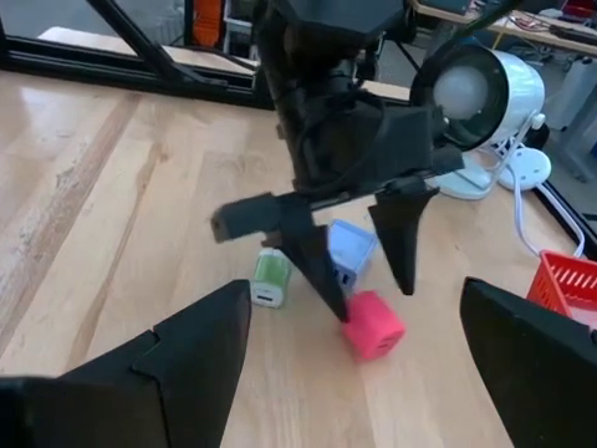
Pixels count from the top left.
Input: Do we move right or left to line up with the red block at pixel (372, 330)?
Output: Right
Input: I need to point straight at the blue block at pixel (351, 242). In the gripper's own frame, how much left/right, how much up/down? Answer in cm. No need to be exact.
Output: Right by 2 cm and down by 8 cm
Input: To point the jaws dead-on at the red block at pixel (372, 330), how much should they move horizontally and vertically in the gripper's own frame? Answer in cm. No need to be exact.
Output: Right by 3 cm and down by 11 cm
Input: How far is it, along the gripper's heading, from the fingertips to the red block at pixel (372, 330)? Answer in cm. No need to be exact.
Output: Approx. 14 cm
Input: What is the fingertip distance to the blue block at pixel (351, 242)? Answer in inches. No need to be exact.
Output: Approx. 9 in
